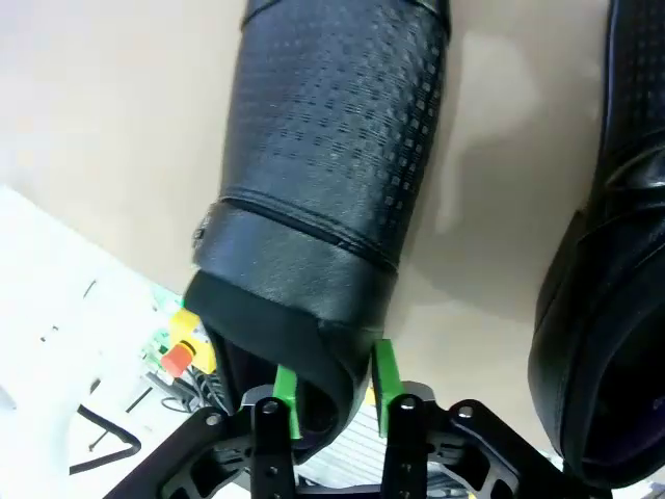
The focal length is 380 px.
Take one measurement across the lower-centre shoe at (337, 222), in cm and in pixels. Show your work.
True size ≈ 6.2 cm
Edge pixels: (220, 197), (404, 237)
Size in pixels = sqrt((404 - 220)^2 + (237 - 197)^2) = 188 px
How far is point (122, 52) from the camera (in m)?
0.186
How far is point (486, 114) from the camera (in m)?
0.138
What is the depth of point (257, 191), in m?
0.113
